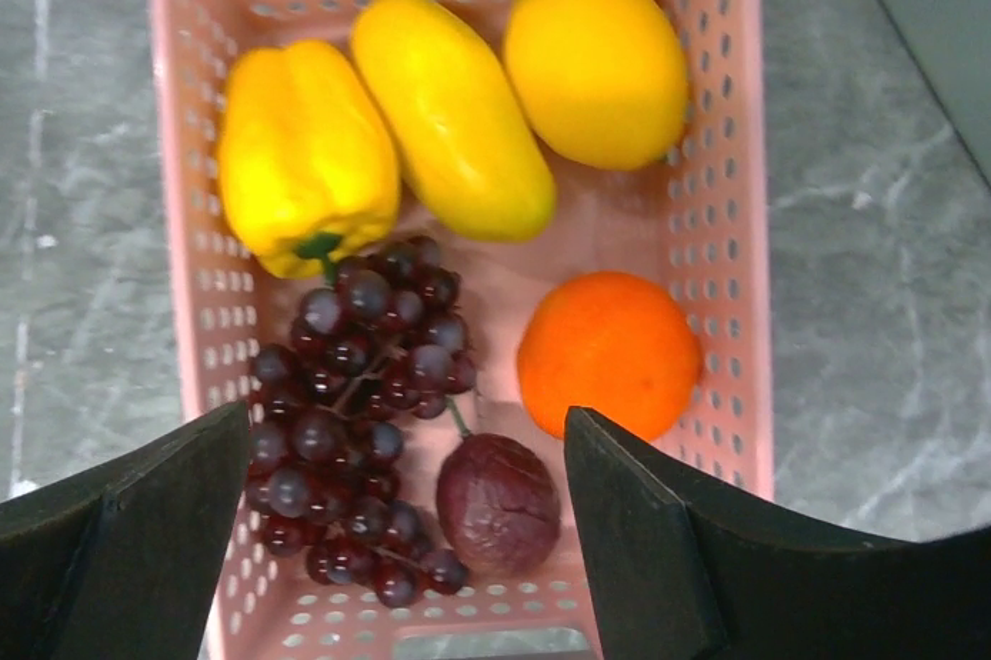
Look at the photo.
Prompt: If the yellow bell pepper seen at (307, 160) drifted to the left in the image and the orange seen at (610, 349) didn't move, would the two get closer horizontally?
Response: No

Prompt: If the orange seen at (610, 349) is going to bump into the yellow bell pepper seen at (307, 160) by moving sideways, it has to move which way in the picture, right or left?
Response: Left

